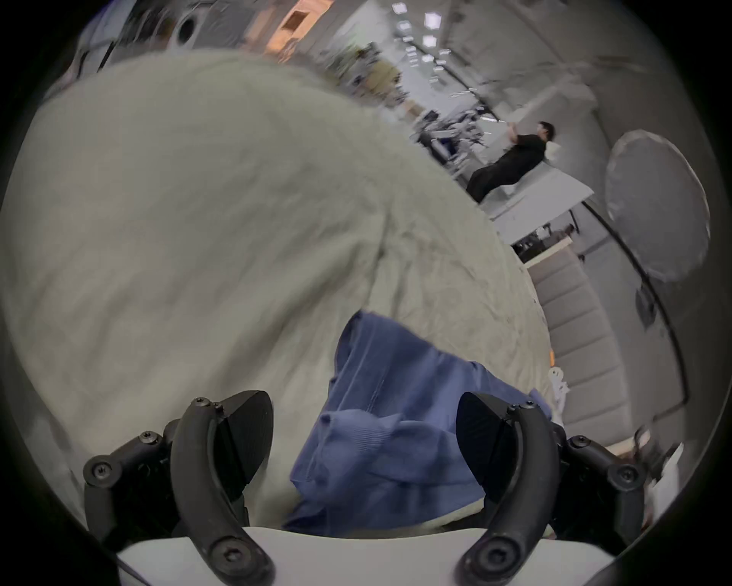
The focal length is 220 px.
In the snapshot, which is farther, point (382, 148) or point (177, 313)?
point (382, 148)

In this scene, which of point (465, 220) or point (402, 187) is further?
point (465, 220)

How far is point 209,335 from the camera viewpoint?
9.2 centimetres

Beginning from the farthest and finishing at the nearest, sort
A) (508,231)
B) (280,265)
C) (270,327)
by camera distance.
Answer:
(508,231) → (280,265) → (270,327)

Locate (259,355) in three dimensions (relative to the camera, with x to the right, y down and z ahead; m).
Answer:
(-0.058, 0.033, 0.105)

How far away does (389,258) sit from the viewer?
0.221 m

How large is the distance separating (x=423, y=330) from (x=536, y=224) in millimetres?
3108

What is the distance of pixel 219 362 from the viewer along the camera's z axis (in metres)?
0.090

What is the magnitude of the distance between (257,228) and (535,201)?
3707 mm

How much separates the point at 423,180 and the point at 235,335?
52.9 centimetres

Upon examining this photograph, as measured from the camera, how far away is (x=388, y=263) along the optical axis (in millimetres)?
215

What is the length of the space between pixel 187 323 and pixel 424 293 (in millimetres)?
215

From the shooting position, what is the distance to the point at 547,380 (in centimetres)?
53.0

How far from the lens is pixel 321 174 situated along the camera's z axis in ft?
0.713

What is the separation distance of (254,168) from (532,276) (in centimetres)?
145.7

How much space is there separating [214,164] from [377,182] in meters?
0.225

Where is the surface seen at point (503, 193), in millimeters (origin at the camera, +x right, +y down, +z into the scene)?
(2557, -1866, 3265)

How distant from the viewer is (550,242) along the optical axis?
3.275 meters

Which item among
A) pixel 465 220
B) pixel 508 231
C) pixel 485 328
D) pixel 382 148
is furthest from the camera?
pixel 508 231

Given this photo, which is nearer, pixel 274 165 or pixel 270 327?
pixel 270 327

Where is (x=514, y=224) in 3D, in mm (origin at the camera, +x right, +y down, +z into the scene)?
(2180, -1030, 2631)

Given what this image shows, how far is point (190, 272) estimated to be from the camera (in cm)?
9.7

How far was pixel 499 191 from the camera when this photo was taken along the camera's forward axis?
3422 mm
